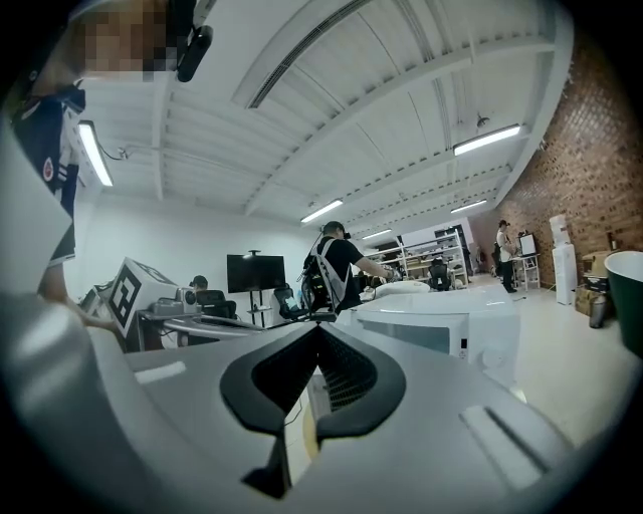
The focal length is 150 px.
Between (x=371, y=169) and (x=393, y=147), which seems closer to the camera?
(x=393, y=147)

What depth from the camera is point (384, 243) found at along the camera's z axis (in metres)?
4.851

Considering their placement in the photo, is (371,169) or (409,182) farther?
(409,182)

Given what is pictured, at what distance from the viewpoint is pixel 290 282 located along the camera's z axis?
3852mm

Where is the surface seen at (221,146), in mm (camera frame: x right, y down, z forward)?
(-1344, -1423, 1615)

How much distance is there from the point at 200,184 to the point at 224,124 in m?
1.395

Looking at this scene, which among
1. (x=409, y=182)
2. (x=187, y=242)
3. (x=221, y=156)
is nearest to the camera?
(x=221, y=156)

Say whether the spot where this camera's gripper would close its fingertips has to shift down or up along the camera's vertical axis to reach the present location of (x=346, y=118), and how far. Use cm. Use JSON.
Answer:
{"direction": "up", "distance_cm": 153.1}

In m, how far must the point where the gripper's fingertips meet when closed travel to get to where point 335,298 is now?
1.028

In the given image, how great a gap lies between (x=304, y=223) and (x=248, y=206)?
70.24 inches

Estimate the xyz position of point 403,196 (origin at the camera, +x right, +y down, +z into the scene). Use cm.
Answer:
(214.1, -140.4, 353.5)

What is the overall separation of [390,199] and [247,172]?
3.364 metres

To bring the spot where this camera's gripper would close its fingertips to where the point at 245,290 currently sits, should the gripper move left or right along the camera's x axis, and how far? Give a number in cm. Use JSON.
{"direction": "left", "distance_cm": 139.2}

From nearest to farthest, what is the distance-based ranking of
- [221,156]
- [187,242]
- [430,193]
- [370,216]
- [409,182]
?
[221,156], [187,242], [409,182], [430,193], [370,216]

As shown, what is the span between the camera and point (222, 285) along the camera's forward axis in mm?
2699

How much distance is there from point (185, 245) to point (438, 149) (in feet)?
15.963

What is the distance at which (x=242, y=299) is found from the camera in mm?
2735

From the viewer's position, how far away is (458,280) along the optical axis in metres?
3.528

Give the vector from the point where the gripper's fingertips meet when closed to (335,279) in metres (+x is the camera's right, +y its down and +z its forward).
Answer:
(0.114, 0.161, 0.997)

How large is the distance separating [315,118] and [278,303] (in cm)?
345.8

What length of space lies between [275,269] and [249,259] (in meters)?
0.603

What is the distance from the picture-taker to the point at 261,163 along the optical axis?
2.111 m

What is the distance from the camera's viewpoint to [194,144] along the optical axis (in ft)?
4.695

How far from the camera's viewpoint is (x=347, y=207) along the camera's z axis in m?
3.914

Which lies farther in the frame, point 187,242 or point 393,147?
point 187,242

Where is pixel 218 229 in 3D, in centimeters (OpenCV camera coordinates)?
(-214.7, -44.6, 285.2)

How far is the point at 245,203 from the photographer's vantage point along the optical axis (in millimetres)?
3144
